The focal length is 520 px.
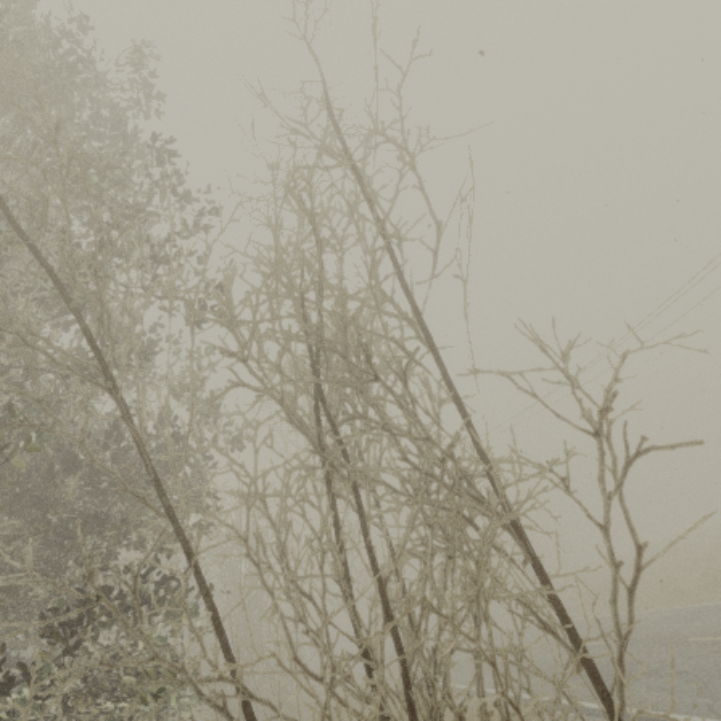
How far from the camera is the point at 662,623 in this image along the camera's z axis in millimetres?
17867

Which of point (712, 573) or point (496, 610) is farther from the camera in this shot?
point (496, 610)

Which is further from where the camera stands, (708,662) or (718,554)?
(718,554)

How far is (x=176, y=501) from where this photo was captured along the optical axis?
10.5 m

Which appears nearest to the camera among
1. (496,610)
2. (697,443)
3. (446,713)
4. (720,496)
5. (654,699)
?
(697,443)

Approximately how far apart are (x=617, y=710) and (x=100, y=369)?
5.71 meters

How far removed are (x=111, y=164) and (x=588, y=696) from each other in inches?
637

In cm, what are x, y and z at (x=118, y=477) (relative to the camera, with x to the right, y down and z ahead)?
(-253, 119, 529)

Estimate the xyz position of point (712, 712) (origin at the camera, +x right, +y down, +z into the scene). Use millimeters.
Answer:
(6292, 6290, 10343)

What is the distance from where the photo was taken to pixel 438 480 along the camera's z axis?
18.3ft

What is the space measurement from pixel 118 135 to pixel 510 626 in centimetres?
3247

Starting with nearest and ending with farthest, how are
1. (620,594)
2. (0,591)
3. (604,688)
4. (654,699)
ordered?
(604,688) → (0,591) → (654,699) → (620,594)

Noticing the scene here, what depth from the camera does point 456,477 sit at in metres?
5.02

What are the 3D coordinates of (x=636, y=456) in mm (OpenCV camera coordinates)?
(2271, 770, 4537)

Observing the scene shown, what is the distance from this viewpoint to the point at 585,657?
4742 mm

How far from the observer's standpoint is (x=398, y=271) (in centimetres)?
639

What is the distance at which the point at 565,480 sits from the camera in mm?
4837

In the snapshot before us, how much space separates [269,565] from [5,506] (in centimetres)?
528

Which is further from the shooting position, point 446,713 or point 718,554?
point 718,554

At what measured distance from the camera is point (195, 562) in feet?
16.7
